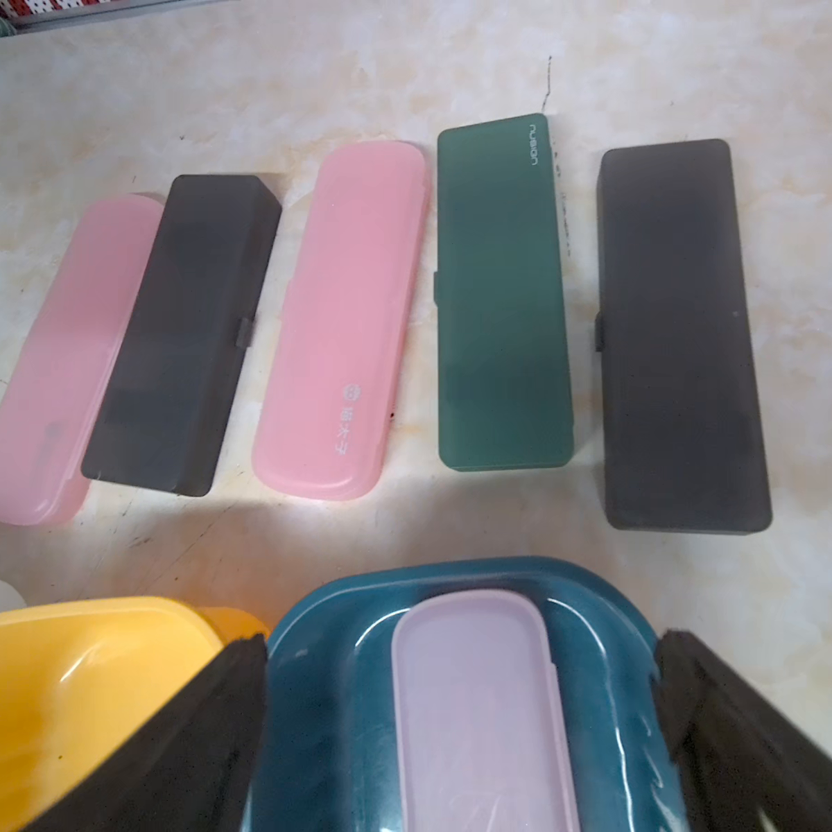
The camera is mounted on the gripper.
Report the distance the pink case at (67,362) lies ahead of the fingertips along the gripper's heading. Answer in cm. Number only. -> 23.8
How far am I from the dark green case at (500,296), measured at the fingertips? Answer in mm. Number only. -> 207
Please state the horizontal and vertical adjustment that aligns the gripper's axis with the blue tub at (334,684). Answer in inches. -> 2.6 to the left, 5.2 down
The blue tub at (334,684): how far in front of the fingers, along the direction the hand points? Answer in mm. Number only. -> 90
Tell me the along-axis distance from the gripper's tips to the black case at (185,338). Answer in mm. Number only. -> 224
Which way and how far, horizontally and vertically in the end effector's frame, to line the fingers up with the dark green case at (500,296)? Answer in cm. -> 2.1 to the right, 2.3 up
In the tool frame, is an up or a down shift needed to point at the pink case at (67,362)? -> down
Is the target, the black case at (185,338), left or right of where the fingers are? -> left
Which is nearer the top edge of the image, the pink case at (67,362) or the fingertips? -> the pink case at (67,362)
